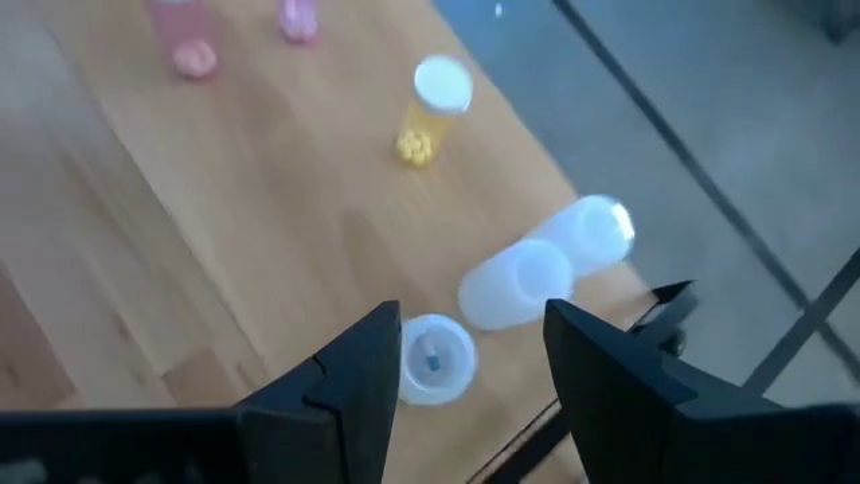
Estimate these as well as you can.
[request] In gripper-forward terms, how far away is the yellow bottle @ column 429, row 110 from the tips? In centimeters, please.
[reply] 10.3 cm
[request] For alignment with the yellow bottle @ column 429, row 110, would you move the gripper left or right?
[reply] left
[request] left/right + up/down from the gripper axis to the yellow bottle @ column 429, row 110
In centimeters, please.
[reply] 1.5 cm to the left, 4.2 cm up
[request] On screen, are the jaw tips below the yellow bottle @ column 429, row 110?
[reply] yes
